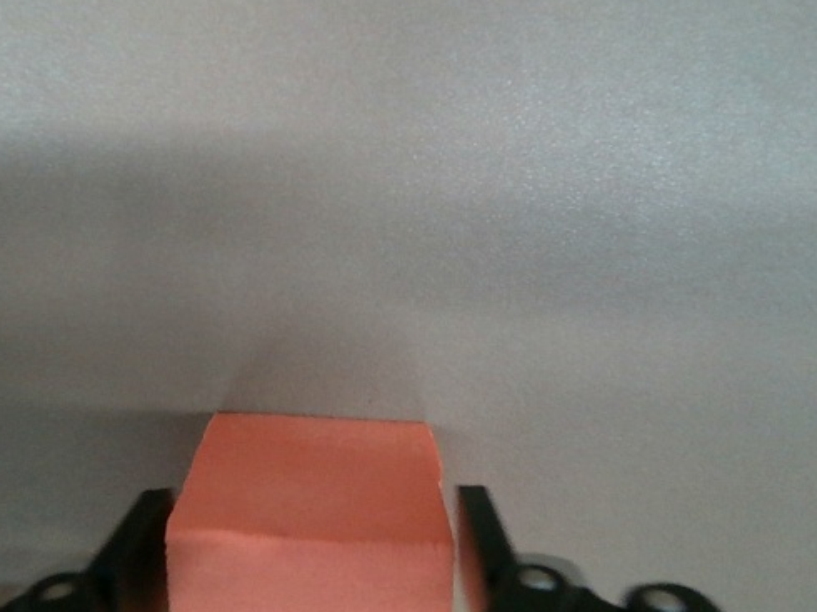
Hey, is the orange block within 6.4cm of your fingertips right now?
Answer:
yes
